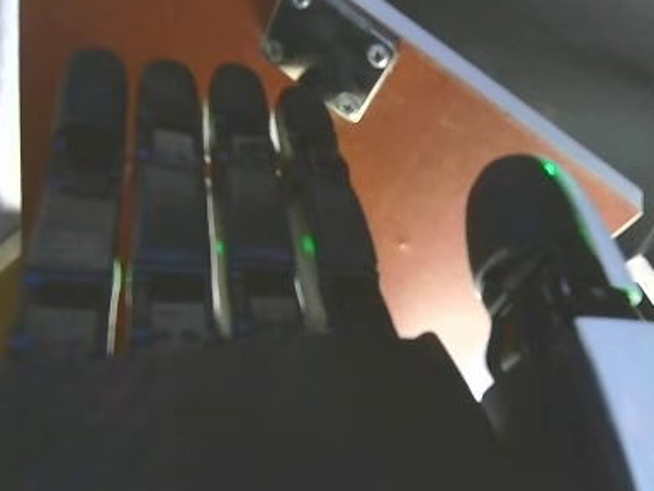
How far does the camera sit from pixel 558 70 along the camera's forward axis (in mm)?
601

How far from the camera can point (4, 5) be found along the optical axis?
255 millimetres

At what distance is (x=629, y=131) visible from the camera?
610 millimetres

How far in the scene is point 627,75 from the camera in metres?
0.57

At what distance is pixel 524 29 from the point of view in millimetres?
590

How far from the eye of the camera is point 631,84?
0.58m
